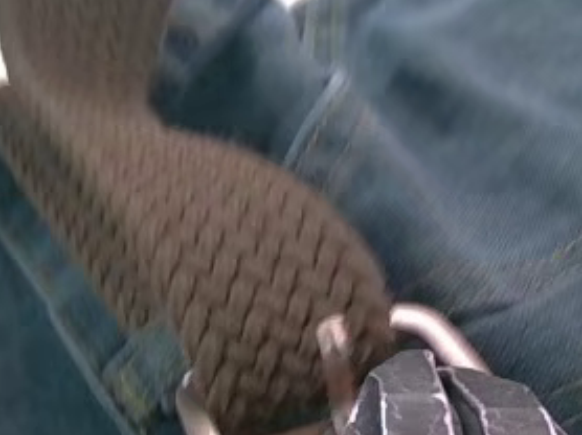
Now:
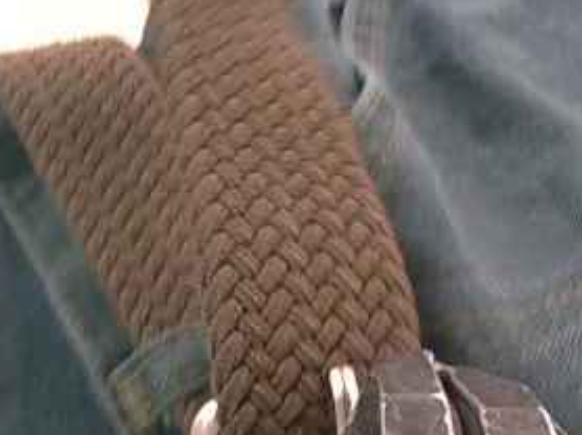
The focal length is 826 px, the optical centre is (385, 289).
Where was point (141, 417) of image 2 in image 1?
[139, 406]
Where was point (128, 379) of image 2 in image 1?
[123, 371]
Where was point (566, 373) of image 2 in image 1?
[550, 329]
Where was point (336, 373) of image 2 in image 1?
[321, 328]
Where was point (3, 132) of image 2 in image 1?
out of view
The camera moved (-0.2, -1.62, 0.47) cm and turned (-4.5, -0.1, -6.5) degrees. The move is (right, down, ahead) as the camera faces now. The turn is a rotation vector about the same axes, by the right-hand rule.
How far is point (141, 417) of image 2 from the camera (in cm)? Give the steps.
In image 1: (139, 406)
Lens distortion: small
Corrected for the turn = (139, 406) rotated by (4.5, 0.1, 6.5) degrees = (134, 312)
Parallax in y = 312 - 417 = -105 px
Pixels from centre = 312 - 289 = 23 px
Depth = (focal length · move down - pixels from centre · move ahead) / parallax = (826 · (-1.62) - 23 · 0.47) / (-105) = (-1338.12 - 10.81) / (-105) = -1348.93 / (-105) = 12.8 cm
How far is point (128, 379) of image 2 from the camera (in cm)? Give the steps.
In image 1: (123, 371)
Lens distortion: small
Corrected for the turn = (123, 371) rotated by (4.5, 0.1, 6.5) degrees = (122, 276)
Parallax in y = 276 - 379 = -103 px
Pixels from centre = 276 - 289 = -13 px
Depth = (focal length · move down - pixels from centre · move ahead) / parallax = (826 · (-1.62) - (-13) · 0.47) / (-103) = (-1338.12 - (-6.11)) / (-103) = -1332.01 / (-103) = 12.9 cm
